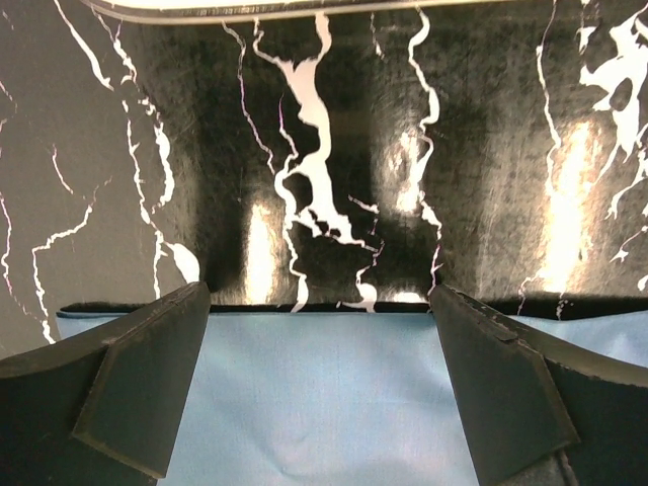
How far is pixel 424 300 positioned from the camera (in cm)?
15.3

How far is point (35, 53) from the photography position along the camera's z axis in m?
0.124

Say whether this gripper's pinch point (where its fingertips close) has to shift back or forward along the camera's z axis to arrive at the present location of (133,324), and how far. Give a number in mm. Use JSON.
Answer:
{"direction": "back", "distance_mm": 47}

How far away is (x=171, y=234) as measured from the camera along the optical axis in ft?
0.480

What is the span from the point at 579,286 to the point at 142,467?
0.157 meters

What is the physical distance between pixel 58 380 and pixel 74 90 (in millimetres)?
102

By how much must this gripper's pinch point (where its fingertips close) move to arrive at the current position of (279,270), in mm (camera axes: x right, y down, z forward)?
(-15, -10, 1)

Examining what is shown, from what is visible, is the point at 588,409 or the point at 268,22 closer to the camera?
the point at 588,409

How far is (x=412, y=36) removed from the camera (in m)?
0.119

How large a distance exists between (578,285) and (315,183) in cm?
10.6

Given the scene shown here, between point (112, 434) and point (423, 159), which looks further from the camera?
point (423, 159)

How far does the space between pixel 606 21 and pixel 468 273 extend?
88 millimetres

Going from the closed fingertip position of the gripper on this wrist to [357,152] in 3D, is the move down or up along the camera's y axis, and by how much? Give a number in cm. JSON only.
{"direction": "up", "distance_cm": 5.1}

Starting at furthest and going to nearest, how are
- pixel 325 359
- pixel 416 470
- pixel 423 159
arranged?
1. pixel 416 470
2. pixel 325 359
3. pixel 423 159

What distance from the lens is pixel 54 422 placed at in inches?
2.63

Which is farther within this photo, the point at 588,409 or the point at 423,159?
the point at 423,159

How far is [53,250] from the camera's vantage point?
151mm

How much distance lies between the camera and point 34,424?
6.2 centimetres

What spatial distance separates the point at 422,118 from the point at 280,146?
0.047 meters

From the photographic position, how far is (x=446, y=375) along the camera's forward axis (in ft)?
0.540

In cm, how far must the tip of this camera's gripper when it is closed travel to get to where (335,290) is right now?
0.7

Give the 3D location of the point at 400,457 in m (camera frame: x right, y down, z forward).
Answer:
(0.035, 0.100, 0.186)

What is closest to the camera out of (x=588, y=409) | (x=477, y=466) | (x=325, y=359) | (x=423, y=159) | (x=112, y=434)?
(x=588, y=409)

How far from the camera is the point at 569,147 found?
12.9 centimetres

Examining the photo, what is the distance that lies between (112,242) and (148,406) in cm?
7.2

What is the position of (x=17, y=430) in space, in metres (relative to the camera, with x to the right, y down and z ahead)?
(-0.047, 0.028, 0.059)

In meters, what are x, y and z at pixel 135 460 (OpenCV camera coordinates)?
(-0.047, 0.052, 0.096)
